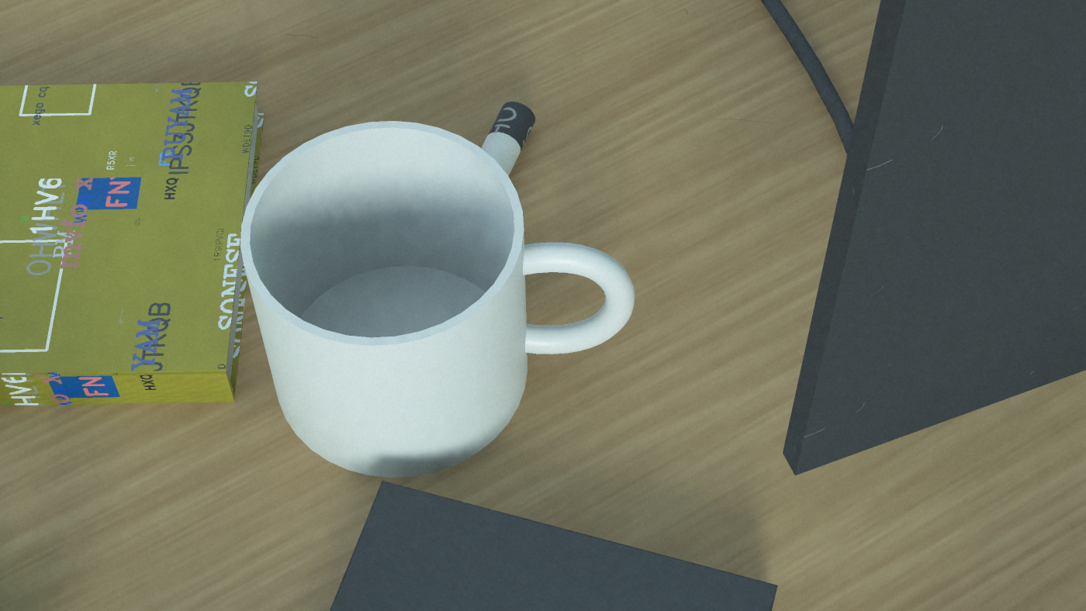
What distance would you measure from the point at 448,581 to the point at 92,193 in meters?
0.21

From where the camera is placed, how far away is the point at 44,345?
1.940ft

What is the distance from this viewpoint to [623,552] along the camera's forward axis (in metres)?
0.54

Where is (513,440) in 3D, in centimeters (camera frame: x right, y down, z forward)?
(-1.0, 4.7, 59.1)

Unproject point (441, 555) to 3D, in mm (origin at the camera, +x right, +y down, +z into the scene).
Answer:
(-32, 80, 541)

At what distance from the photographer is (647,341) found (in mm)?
614

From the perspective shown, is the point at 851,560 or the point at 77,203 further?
the point at 77,203

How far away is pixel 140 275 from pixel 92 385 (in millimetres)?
44

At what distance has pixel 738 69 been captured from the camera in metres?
0.69

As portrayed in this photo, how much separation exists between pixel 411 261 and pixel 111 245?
109mm

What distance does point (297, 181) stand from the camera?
0.57m

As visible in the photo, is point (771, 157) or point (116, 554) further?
point (771, 157)

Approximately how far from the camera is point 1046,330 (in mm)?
471

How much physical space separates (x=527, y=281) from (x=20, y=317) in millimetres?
182

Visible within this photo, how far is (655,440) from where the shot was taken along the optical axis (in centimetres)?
59.0

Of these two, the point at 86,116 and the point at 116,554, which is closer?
the point at 116,554

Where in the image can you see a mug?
(398,270)

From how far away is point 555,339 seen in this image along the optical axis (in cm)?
58.6
